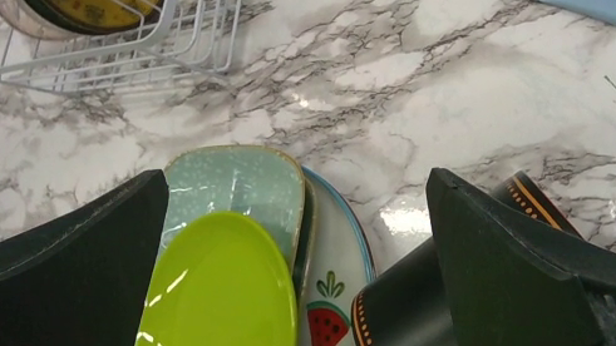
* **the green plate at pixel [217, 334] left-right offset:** 6 centimetres to the left
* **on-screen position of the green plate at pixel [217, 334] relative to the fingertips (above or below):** below
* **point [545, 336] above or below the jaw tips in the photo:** below
